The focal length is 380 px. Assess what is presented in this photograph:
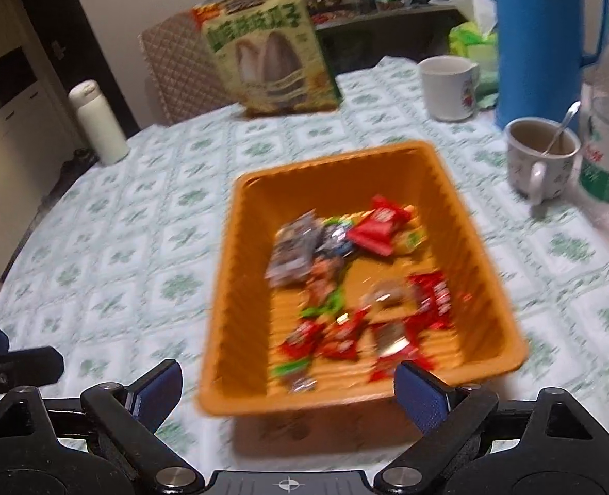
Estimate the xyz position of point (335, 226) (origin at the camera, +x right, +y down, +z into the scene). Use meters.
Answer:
(0.032, -0.022, 0.387)

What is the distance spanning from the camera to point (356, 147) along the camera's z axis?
1.753ft

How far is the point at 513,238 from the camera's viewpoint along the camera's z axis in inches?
13.69

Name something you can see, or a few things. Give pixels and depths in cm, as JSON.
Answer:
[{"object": "orange tray", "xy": [233, 267], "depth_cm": 32.2}]

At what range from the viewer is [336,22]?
103.4 cm

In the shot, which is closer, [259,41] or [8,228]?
[259,41]

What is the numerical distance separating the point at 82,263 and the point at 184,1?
1.202 m

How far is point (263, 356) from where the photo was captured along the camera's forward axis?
31.1 centimetres

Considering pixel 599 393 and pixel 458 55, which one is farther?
pixel 458 55

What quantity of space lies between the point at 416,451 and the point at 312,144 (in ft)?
1.773

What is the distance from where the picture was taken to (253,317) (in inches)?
12.65

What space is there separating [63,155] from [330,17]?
2617mm

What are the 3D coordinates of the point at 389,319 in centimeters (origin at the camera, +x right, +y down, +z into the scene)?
(7.2, 6.0, 31.6)

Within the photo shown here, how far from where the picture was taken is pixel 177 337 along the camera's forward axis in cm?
35.8

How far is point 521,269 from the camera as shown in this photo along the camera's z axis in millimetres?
319

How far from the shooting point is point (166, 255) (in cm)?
45.7

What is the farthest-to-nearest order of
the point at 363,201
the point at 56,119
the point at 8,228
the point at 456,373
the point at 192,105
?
the point at 56,119 → the point at 8,228 → the point at 192,105 → the point at 363,201 → the point at 456,373

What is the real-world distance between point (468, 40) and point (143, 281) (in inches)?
27.01
